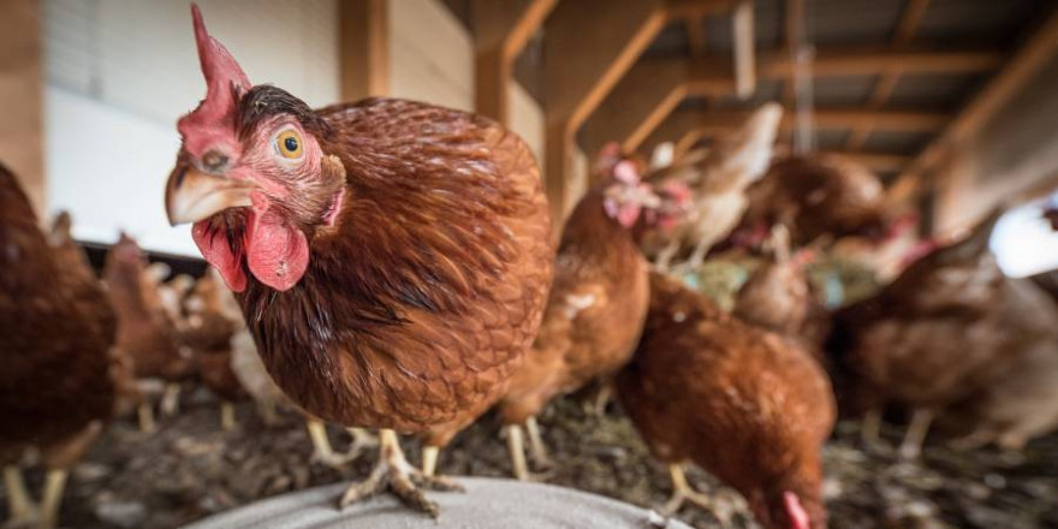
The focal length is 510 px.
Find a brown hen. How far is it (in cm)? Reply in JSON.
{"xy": [368, 253], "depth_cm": 30.5}
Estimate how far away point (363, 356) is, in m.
0.316
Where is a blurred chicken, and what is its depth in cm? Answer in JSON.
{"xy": [580, 307], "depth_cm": 56.5}
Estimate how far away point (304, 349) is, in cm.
31.1
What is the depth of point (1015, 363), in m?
0.810
